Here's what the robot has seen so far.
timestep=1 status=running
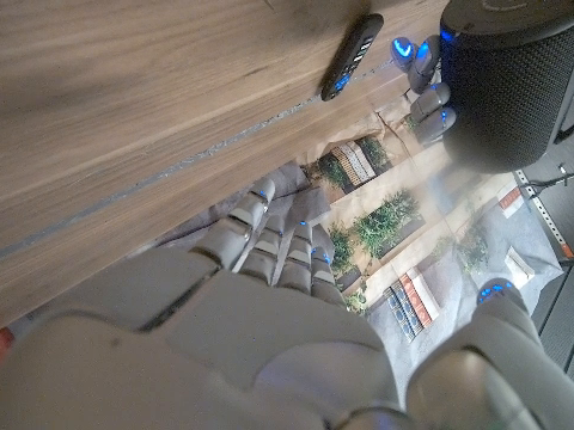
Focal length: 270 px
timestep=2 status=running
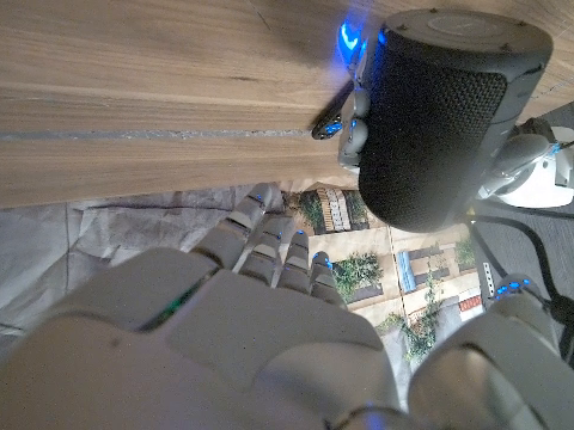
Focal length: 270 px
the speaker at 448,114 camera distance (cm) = 11.6
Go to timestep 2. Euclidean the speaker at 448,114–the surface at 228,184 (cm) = 55.6
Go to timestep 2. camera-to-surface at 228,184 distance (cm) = 63.3
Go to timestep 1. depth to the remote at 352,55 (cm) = 34.4
